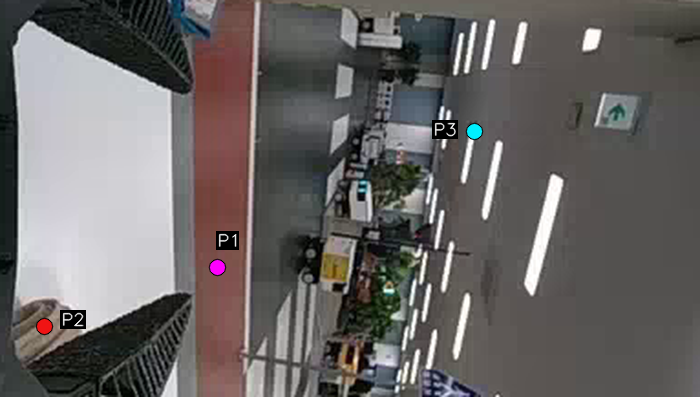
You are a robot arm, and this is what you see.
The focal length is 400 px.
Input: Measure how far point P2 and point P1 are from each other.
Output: Between point P2 and point P1, the distance is 8.9 feet.
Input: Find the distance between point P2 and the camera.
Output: Seen from the camera, point P2 lies at a depth of 1.0 feet.
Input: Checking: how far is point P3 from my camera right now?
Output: Looking through the camera, point P3 is about 27.5 feet away.
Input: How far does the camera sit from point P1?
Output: Along the camera's viewing axis, point P1 is 9.4 feet out.
